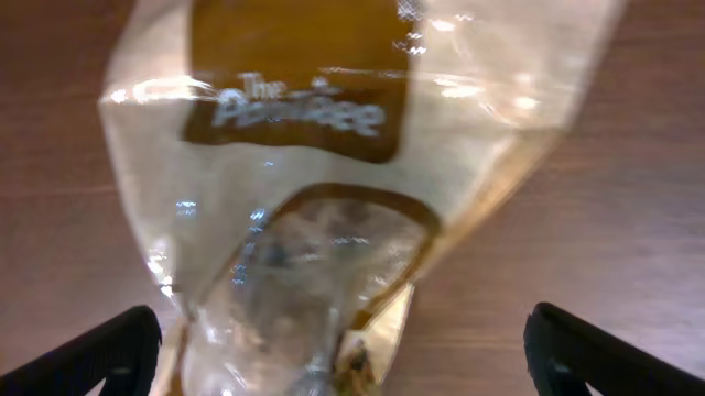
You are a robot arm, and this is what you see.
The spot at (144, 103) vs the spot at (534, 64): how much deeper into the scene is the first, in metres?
0.024 m
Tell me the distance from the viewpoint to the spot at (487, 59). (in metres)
0.095 m
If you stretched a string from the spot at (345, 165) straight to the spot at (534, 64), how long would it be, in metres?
0.056 m
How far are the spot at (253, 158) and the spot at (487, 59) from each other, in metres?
0.070 m
